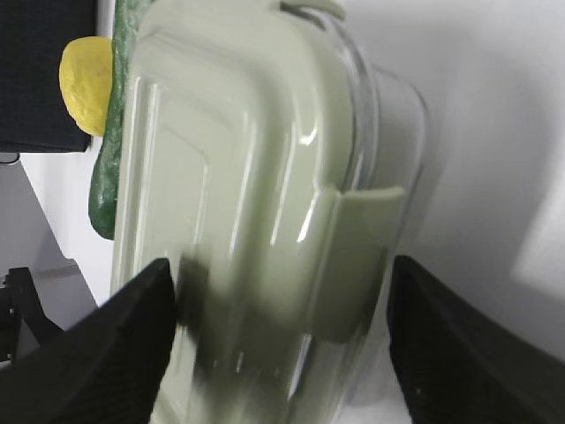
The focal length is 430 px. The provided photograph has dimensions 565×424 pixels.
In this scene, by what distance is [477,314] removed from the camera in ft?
0.290

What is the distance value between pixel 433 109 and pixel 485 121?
16mm

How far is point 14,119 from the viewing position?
342 mm

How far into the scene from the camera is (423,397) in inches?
3.79

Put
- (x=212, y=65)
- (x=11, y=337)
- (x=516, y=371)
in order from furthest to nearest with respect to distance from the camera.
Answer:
(x=11, y=337) → (x=212, y=65) → (x=516, y=371)

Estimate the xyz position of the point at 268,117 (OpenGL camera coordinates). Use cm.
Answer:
(-0.3, 1.5, -8.4)

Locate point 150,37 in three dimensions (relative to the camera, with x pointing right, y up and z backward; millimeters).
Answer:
(-39, 46, -125)

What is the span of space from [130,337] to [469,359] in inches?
2.48

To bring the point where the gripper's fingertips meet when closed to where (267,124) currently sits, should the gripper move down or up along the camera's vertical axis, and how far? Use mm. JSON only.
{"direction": "up", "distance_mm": 39}

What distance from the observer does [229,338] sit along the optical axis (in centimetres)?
9.9

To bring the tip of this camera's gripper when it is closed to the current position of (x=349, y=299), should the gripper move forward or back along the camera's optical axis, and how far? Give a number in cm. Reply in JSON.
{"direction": "back", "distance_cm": 2.9}

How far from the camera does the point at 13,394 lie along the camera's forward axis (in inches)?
2.46

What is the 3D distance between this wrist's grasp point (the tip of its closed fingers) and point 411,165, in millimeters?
51

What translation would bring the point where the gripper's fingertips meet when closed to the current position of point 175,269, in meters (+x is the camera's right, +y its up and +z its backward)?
(-0.029, 0.005, -0.001)

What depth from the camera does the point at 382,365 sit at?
141 mm

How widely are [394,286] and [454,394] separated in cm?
3.6

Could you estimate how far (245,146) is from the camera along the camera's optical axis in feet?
0.290

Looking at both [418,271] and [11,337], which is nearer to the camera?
[418,271]

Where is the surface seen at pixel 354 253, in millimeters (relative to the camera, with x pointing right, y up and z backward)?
(14, -12, -87)

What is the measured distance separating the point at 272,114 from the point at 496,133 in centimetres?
5.9

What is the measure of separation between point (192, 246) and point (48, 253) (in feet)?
3.542

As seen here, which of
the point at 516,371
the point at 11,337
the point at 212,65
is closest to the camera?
the point at 516,371

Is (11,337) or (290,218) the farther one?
(11,337)

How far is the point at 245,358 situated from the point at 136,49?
0.095m

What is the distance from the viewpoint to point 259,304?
0.302 feet

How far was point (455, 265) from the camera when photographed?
0.119 meters

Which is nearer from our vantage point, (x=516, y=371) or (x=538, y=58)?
(x=516, y=371)
